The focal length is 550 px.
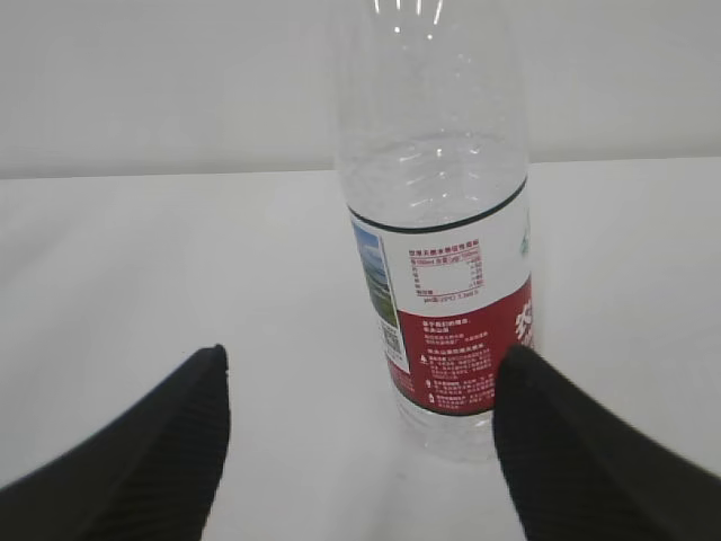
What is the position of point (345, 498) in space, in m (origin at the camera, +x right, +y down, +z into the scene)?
(-0.008, 0.106, 0.238)

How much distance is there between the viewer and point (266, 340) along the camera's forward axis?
1.072 ft

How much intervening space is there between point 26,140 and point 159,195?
197mm

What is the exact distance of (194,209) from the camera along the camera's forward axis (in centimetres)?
47.5

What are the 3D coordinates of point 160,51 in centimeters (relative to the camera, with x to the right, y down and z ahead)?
(-17.2, -16.9, 47.3)

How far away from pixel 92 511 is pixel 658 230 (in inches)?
13.50

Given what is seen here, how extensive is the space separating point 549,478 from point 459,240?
0.09m

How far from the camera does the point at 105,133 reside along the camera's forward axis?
551 mm

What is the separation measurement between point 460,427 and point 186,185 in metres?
0.38

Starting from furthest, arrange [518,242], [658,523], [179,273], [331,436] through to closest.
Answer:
[179,273]
[331,436]
[518,242]
[658,523]

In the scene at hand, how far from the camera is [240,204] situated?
46.5 centimetres

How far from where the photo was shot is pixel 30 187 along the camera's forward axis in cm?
59.5

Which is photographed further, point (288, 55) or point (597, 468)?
point (288, 55)

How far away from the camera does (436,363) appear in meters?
0.20

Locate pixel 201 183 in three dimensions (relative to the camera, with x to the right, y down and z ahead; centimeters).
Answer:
(-15.0, -6.2, 51.3)

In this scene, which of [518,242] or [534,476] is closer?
[534,476]

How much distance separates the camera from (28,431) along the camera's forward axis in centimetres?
30.8

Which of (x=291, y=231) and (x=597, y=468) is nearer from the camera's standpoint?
(x=597, y=468)

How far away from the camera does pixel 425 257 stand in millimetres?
175

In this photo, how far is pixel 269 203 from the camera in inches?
17.97

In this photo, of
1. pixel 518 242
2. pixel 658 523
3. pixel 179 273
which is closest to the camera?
pixel 658 523

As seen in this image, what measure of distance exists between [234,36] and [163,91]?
9.8 centimetres

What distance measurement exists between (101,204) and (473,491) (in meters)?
0.44
